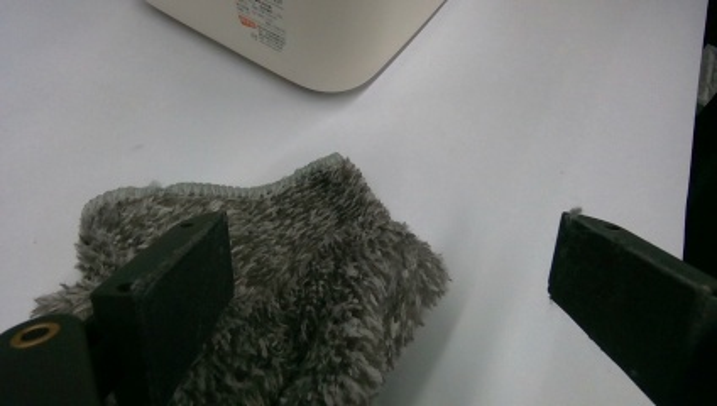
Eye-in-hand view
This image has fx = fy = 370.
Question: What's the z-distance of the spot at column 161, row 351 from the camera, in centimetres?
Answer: Roughly 6.3 centimetres from the viewpoint.

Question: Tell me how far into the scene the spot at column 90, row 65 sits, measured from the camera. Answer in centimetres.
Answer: About 19.9 centimetres.

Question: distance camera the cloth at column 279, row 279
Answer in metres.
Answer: Close to 0.119 metres.

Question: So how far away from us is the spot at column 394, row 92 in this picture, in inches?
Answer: Estimated at 8.4 inches.

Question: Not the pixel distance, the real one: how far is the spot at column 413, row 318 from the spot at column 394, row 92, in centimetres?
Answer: Roughly 14.0 centimetres.

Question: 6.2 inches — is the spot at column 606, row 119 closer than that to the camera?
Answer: No.

